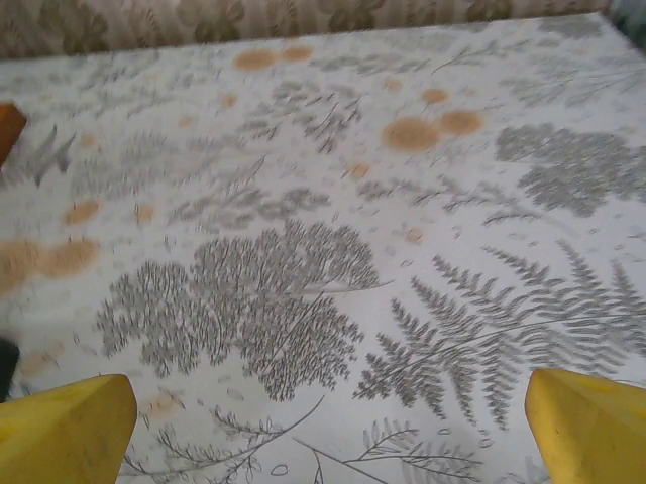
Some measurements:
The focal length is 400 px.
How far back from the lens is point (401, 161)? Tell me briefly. About 27.4 centimeters.
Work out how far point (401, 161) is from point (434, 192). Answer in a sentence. They're about 3.5 centimeters apart.
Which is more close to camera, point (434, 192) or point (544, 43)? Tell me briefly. Point (434, 192), it seems.
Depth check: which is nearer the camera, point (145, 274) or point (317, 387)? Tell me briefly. Closer: point (317, 387)
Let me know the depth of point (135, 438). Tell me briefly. Maybe 17.5 centimeters.
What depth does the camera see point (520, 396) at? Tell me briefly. 17.5 centimeters, roughly.
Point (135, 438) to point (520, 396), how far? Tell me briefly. About 17.3 centimeters.
